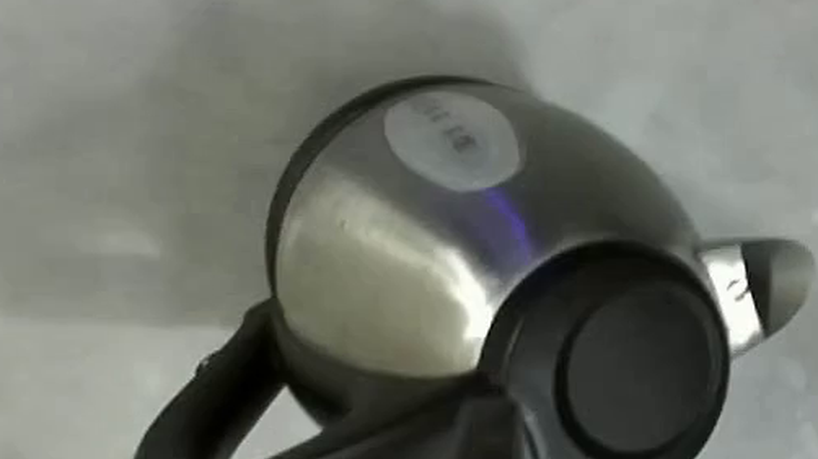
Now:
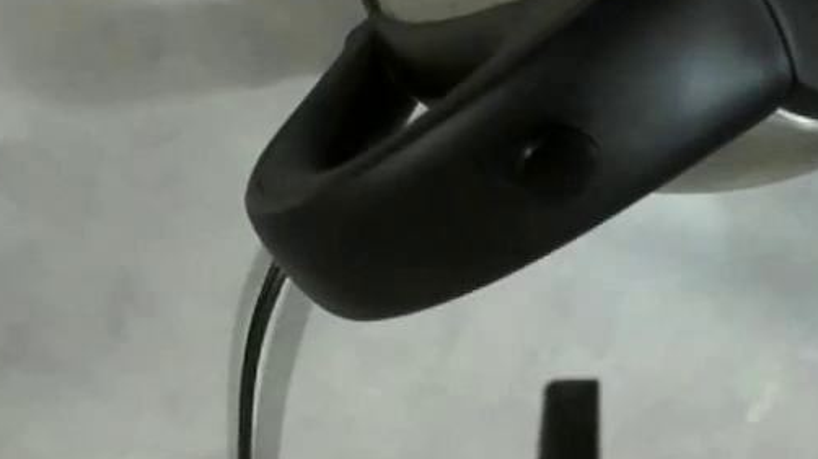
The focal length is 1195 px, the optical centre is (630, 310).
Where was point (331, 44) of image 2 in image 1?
[234, 312]
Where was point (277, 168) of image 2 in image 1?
[161, 450]
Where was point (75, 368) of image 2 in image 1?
out of view
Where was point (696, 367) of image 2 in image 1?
out of view
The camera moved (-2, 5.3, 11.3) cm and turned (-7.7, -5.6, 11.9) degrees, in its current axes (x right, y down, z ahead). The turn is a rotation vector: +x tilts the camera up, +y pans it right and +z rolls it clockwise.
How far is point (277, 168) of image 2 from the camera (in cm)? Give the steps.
In image 1: (161, 450)
Lens distortion: small
Without the rotation = (161, 450) rotated by (7.7, 5.6, -11.9) degrees = (316, 366)
Shift in y = 366 − 168 = 198 px
Pixels from centre = 366 − 310 = 56 px
Depth = (focal length × move down − pixels from centre × move ahead) / shift = (1195 × 5.3 − 56 × 11.3) / 198 = (6333.5 − 632.8) / 198 = 5700.7 / 198 = 28.8 cm
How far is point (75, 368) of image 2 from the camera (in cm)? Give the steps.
In image 1: out of view, so can't triangulate
Depth ≈ 44.1 cm
